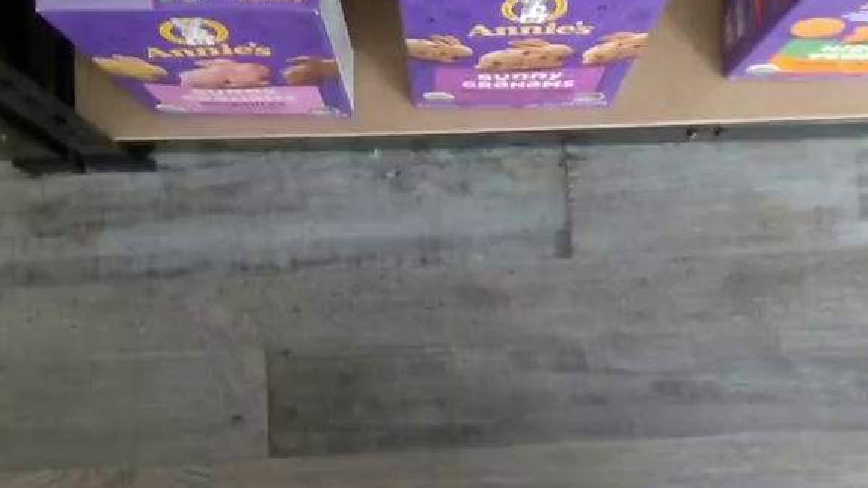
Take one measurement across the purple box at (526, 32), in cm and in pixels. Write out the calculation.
Physical size ≈ 13.5 cm
Endpoints: (406, 32), (648, 32)
Size in pixels = 648 − 406 = 242 px
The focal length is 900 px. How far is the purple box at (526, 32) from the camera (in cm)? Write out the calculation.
Depth = focal length × physical size ÷ size in pixels = 900 × 13.5 ÷ 242 = 50.2 cm
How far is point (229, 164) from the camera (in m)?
0.711
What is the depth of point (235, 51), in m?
0.497
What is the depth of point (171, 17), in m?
0.451
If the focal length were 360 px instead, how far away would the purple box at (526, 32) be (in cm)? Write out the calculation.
Depth = focal length × physical size ÷ size in pixels = 360 × 13.5 ÷ 242 = 20.1 cm
